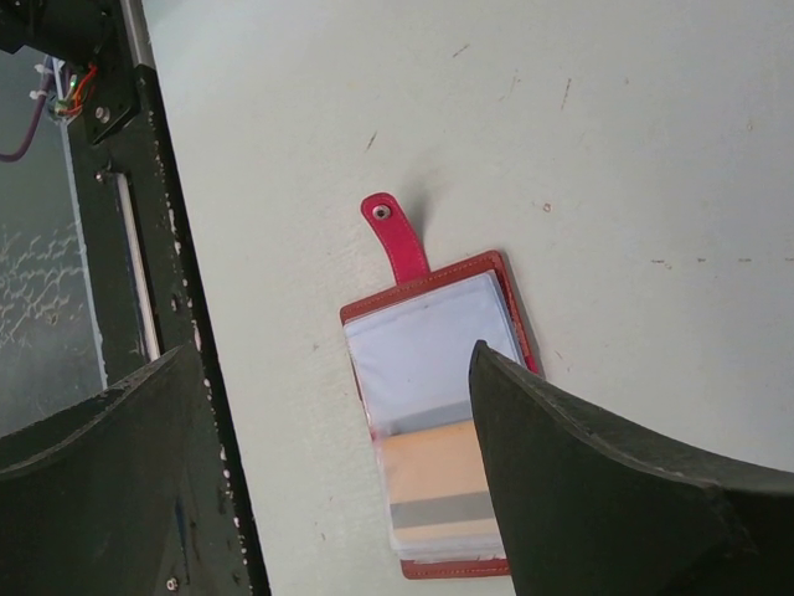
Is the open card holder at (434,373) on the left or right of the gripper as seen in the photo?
Right
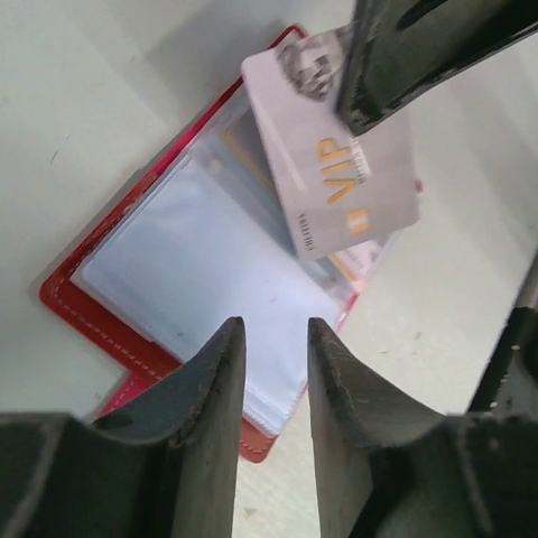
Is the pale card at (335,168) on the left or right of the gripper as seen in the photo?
Right
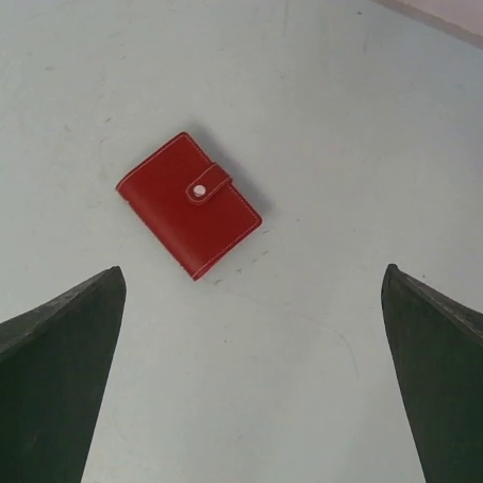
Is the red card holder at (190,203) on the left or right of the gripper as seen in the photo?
Left
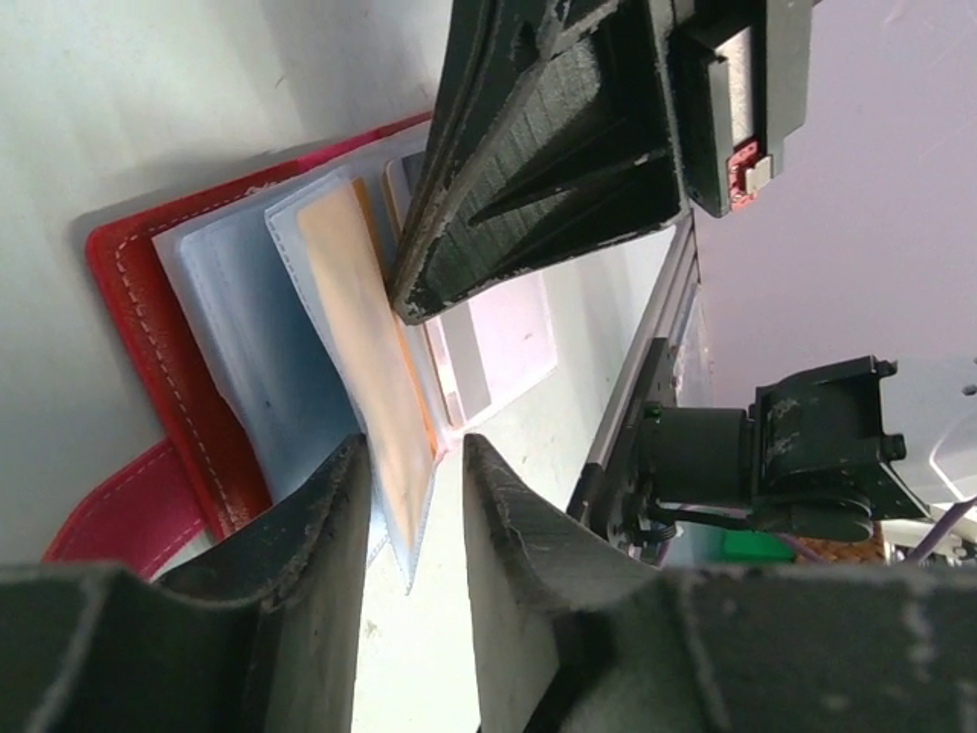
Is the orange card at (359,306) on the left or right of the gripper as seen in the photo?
Left
